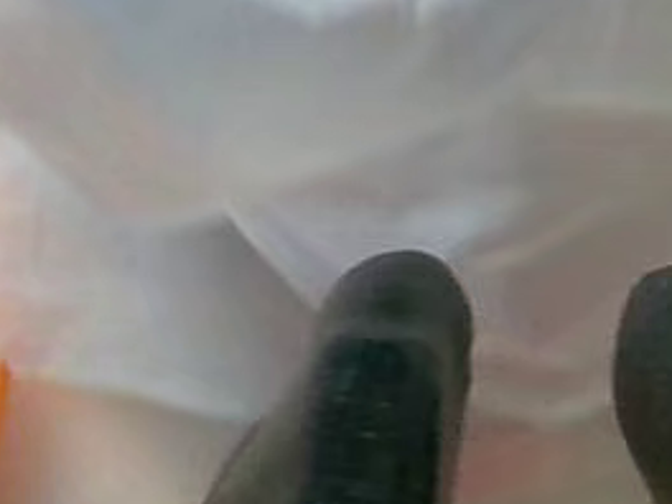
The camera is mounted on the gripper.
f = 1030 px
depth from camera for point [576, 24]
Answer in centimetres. 11.7 cm.
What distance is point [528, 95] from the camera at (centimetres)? 12.1 cm.
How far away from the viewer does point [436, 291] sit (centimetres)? 10.5 cm.
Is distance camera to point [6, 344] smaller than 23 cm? Yes.
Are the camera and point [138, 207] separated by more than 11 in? No.
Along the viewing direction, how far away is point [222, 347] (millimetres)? 154 mm.
